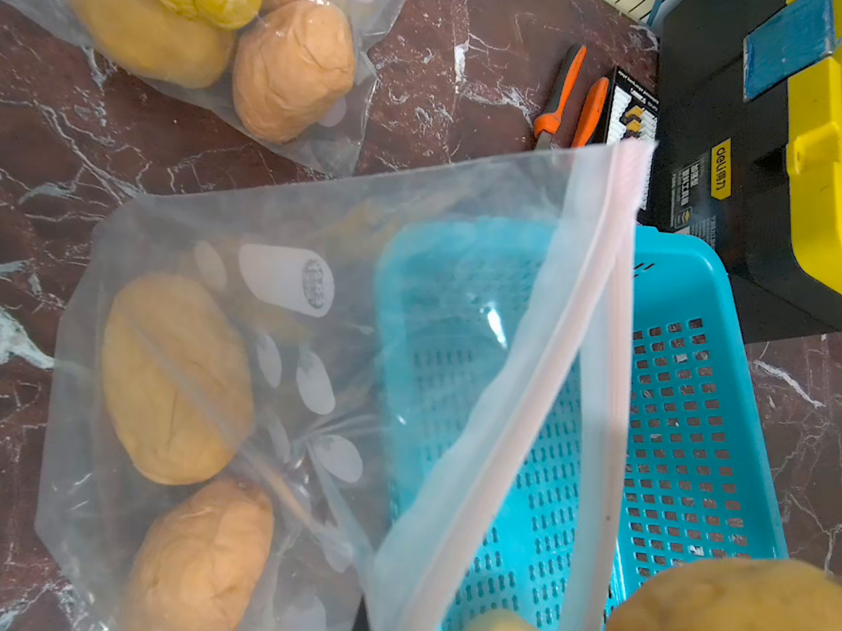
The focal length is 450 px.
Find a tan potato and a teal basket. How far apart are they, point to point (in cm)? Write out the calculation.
Tan potato: pixel (202, 559), depth ≈ 19.6 cm
Teal basket: pixel (680, 328), depth ≈ 33.1 cm
Gap across the image ≈ 30.9 cm
Depth gap = 33.1 - 19.6 = 13.5 cm
Total distance = sqrt(gap across the image^2 + depth gap^2) = sqrt(30.9^2 + 13.5^2) = 33.7 cm
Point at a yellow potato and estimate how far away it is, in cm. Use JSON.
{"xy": [175, 49], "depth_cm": 25.5}
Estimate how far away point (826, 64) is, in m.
0.316
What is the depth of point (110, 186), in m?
0.270
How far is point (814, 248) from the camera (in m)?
0.295
